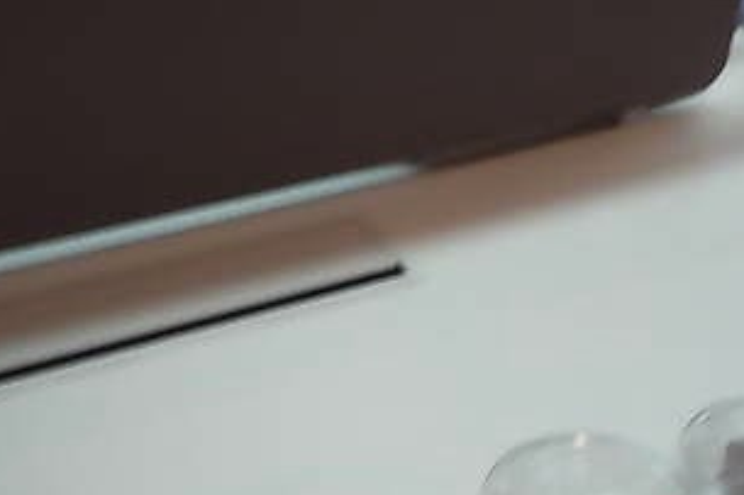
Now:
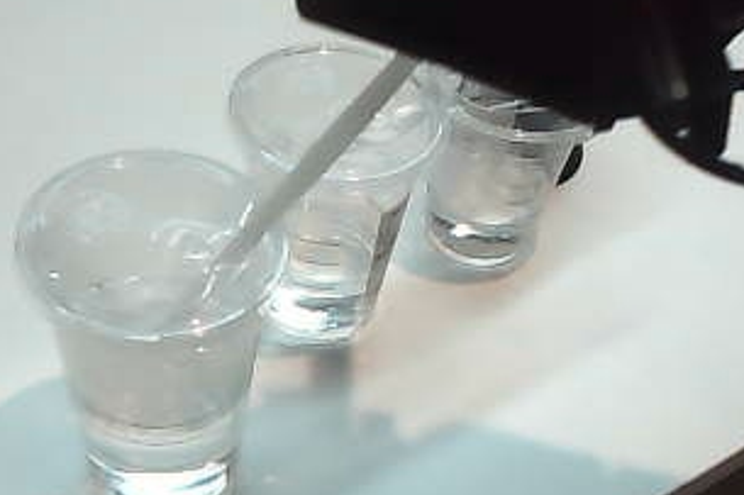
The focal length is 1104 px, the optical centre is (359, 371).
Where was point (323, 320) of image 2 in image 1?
out of view
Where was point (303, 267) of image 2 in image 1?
out of view
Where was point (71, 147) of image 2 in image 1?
out of view
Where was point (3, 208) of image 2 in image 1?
out of view
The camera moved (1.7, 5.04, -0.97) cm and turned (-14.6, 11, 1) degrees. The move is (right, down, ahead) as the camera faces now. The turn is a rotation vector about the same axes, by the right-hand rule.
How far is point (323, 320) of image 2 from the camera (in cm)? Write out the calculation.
Same point in image 1: out of view, so can't triangulate
Depth ≈ 56.0 cm
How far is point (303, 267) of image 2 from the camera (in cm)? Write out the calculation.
Same point in image 1: out of view, so can't triangulate
Depth ≈ 52.9 cm
